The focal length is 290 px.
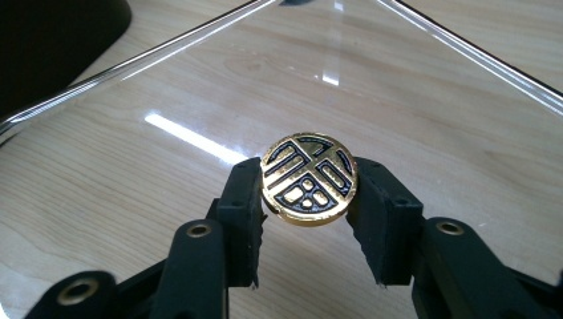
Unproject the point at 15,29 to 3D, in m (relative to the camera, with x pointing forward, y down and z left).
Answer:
(0.174, -0.078, 0.160)

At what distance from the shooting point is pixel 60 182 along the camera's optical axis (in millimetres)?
174

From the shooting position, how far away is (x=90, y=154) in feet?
0.600

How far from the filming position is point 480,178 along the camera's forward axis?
0.160 metres

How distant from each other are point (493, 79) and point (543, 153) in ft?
0.192

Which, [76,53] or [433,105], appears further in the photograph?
[76,53]

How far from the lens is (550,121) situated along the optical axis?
0.175 metres

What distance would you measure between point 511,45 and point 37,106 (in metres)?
0.338

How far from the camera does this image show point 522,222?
0.147 metres

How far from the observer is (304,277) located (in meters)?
0.141

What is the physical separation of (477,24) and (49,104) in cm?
32.1

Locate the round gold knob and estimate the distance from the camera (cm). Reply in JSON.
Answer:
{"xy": [308, 178], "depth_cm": 9.3}

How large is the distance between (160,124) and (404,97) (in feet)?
0.533

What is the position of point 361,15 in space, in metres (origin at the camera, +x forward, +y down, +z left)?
(0.232, -0.116, -0.065)

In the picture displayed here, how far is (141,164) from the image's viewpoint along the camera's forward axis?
0.582 ft

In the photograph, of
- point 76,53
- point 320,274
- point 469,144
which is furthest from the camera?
point 76,53

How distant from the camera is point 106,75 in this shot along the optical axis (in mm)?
217

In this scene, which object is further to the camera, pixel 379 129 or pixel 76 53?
pixel 76 53

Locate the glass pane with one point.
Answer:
(371,85)
